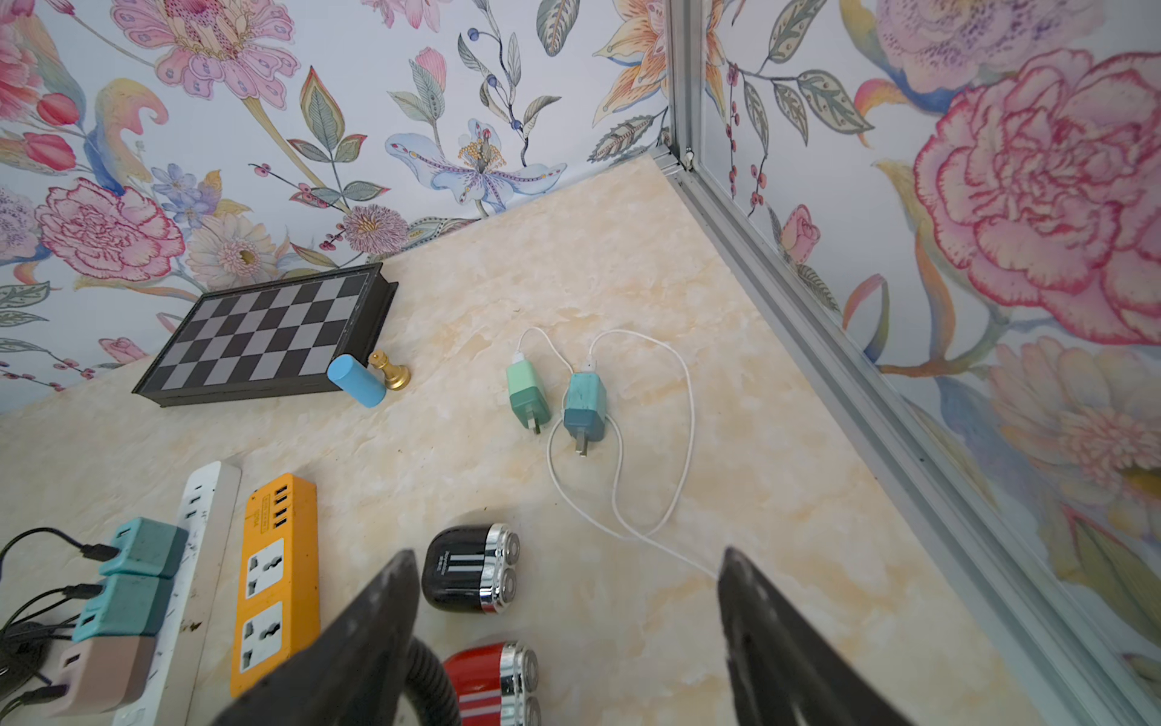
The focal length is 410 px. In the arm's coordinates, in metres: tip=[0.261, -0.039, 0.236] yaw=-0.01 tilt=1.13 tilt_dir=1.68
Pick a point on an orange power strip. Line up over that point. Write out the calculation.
Orange power strip: pixel (276, 628)
Spot straight below the gripper: (654, 647)
Error right in the image ≈ -0.288 m
Error up in the image ≈ 0.011 m
Image right, in the arm's axes = (cos(yaw), sin(yaw)) = (cos(-0.01), sin(-0.01)) = (1.000, -0.010)
Image up, in the arm's axes = (-sin(yaw), cos(yaw)) = (0.010, 1.000)
Move = error right × image right + error up × image up = -0.288 × (1.000, -0.010) + 0.011 × (0.010, 1.000) = (-0.288, 0.014) m
Goal = tip + move = (0.261, -0.039) + (-0.288, 0.014) = (-0.027, -0.025) m
Distance to move = √((-0.288)² + 0.014²) = 0.288 m
Lined up before moving (within 0.02 m)? 0.288 ≥ 0.02, so no
